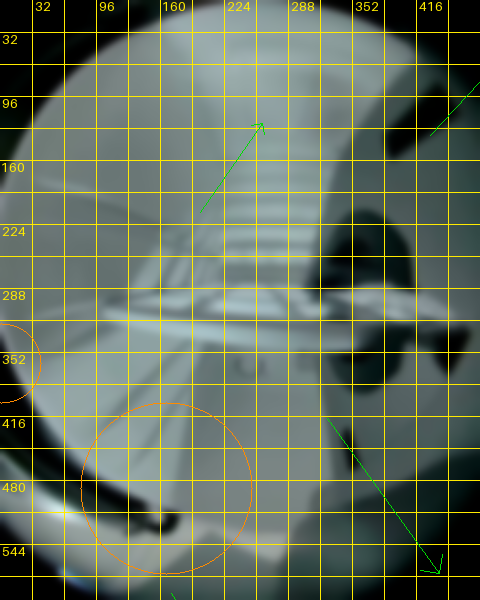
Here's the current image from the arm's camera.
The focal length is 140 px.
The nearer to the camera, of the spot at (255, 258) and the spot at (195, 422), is the spot at (195, 422).
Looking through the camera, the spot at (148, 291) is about 9.0 cm away.
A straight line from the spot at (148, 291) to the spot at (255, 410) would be 22.2 cm long.
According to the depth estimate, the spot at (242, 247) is 20.1 cm from the camera.
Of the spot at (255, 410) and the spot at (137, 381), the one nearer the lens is the spot at (137, 381).
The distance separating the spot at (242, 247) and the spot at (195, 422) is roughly 23.7 cm.
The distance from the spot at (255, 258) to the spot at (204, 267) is 8.5 cm.
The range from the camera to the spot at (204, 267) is 15.3 cm.
